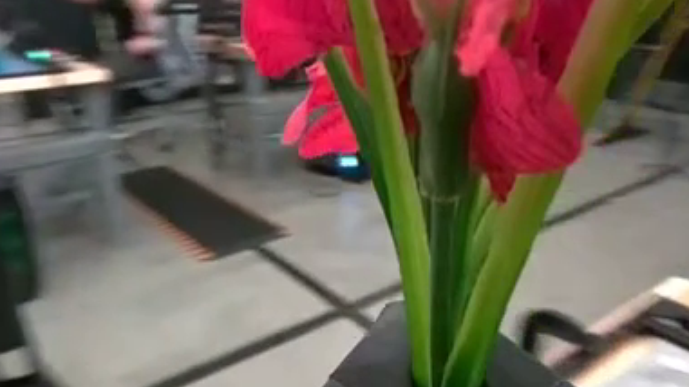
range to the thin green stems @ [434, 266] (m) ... 0.08
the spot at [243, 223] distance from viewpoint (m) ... 3.27
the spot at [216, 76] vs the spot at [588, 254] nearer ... spot at [588, 254]
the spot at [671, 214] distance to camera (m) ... 3.26
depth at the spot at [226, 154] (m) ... 4.13
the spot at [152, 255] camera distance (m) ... 2.94
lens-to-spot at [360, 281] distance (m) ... 2.66
